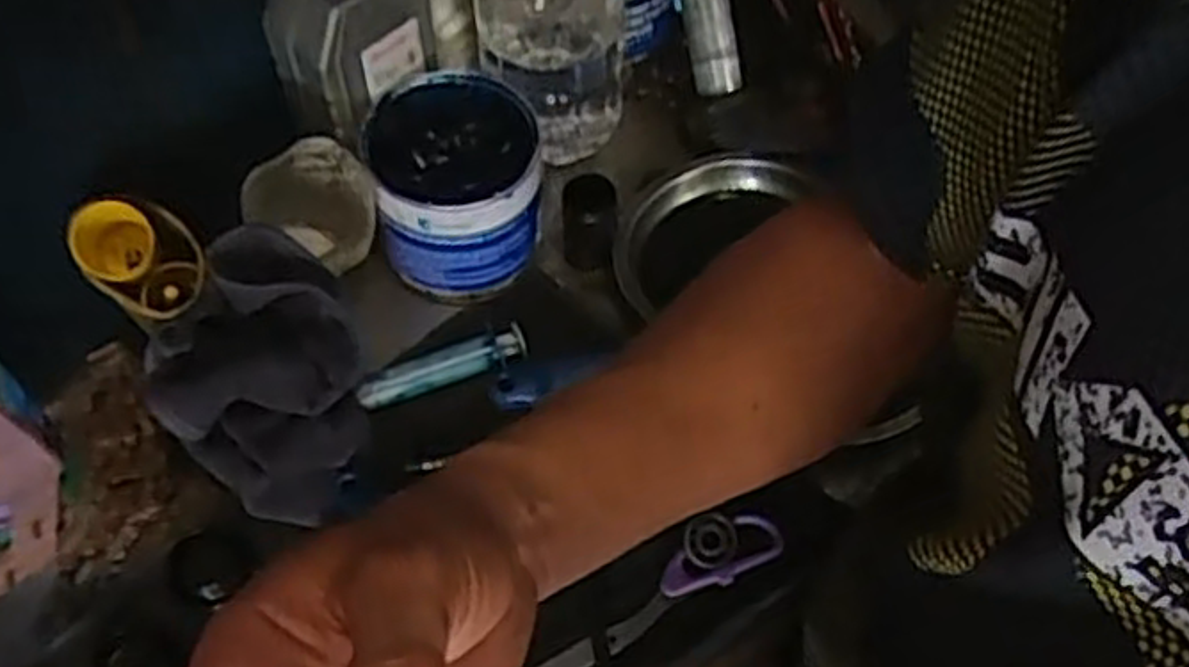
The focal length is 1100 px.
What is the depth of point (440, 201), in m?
0.623
